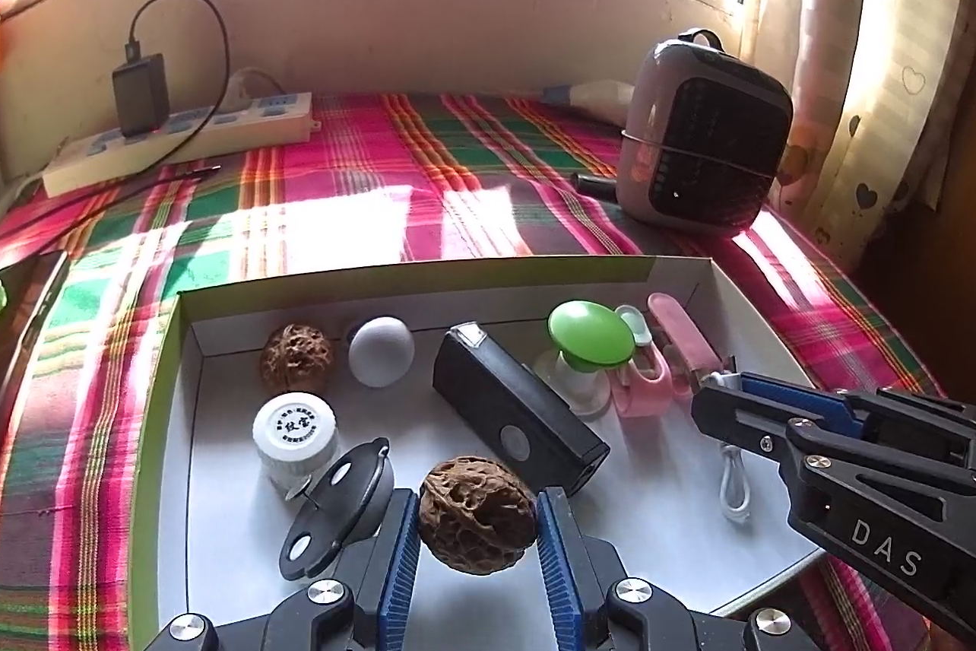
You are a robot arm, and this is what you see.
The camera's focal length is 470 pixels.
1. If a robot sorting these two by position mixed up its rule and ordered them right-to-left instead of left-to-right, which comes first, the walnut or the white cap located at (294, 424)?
the walnut
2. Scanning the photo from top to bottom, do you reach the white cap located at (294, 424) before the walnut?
yes
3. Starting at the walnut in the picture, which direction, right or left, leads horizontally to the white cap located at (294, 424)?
left
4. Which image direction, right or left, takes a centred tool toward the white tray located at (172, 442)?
left
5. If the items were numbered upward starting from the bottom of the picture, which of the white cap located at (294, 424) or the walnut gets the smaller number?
the walnut
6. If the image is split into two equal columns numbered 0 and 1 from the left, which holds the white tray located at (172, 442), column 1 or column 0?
column 0
